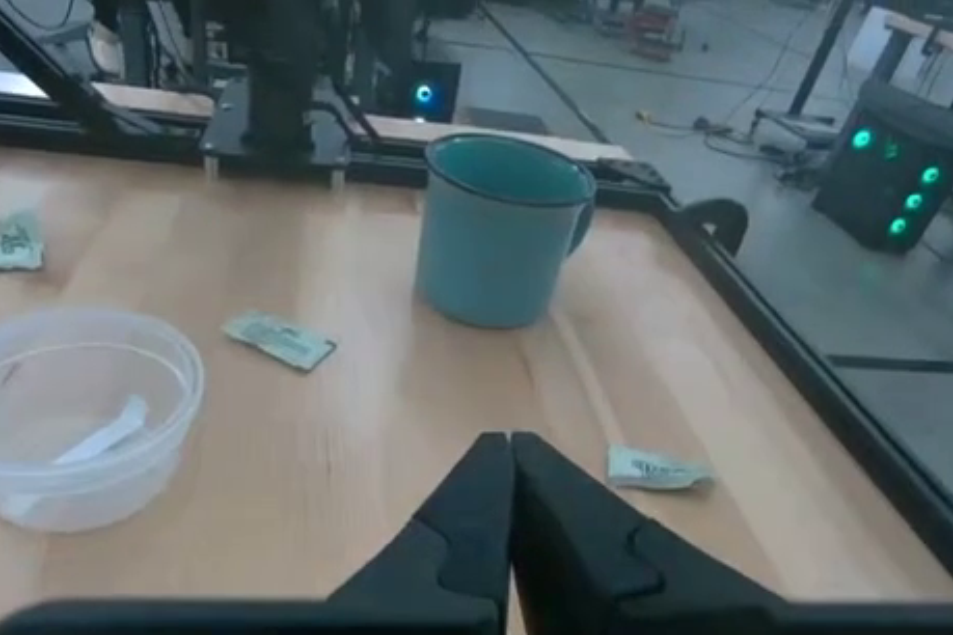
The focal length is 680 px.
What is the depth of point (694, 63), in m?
4.350
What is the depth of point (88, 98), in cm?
54.5
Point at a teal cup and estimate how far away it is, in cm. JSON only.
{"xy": [474, 216], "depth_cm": 40.7}
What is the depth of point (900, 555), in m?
0.347
